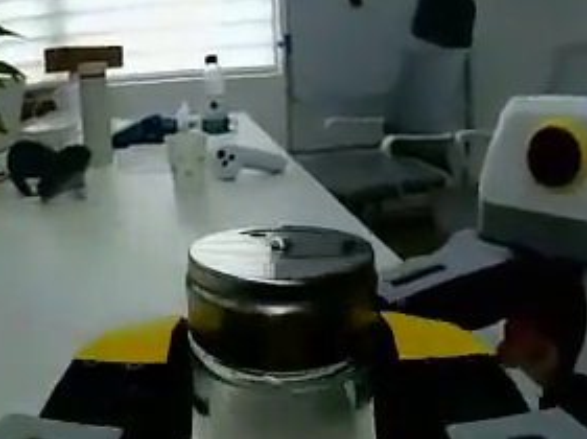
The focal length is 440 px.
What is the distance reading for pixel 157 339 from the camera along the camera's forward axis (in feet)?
0.32

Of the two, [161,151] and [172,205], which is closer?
[172,205]

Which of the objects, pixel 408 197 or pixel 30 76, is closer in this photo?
pixel 408 197

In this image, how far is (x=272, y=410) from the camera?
9.1cm

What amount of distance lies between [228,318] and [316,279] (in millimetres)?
20

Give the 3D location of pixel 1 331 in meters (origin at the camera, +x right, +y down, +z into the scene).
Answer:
(-0.236, 0.106, 0.298)

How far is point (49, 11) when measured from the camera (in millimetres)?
1827

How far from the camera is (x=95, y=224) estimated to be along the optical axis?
54.8 centimetres

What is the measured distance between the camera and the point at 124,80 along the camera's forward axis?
1.98m

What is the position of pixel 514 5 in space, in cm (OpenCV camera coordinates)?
(125.2, -112.2, 200.4)

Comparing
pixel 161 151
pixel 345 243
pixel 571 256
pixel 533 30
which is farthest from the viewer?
pixel 533 30

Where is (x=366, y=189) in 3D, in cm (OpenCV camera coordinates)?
(25.2, -10.1, 150.7)

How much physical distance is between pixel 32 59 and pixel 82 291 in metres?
2.10

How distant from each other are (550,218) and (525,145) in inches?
1.08

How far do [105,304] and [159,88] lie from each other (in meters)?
1.86

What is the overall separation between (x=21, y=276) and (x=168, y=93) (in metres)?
1.80

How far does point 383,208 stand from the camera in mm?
1574

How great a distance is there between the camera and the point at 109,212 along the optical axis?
1.958 ft

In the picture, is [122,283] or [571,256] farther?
[122,283]

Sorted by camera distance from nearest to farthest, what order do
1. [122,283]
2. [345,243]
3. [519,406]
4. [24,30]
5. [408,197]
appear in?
1. [519,406]
2. [345,243]
3. [122,283]
4. [408,197]
5. [24,30]

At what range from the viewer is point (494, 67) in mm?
2101

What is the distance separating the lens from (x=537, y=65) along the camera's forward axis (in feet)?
6.98

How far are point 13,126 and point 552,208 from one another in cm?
134.9
